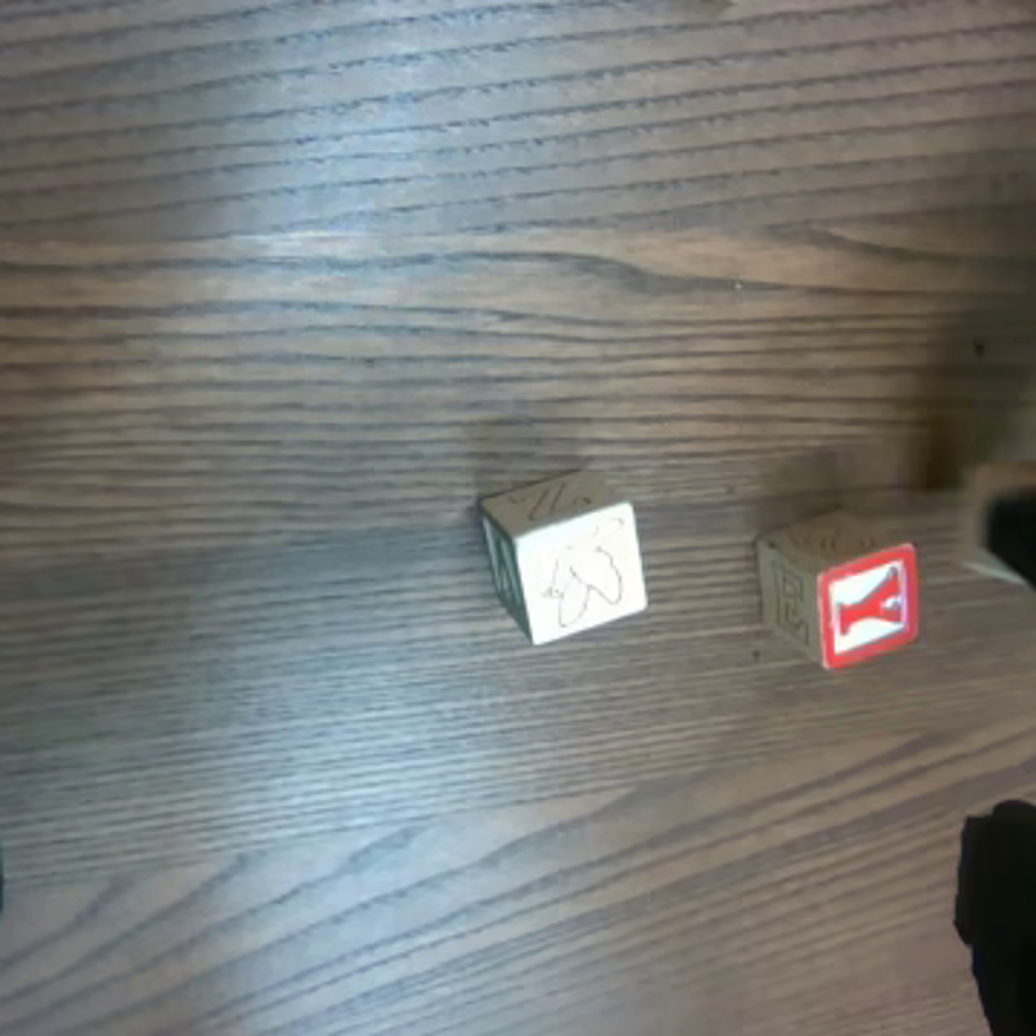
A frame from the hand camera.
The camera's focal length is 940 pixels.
- the small wooden block at (x=841, y=576) range from camera: 24.4cm.
- width of the small wooden block at (x=841, y=576): 4.1cm.
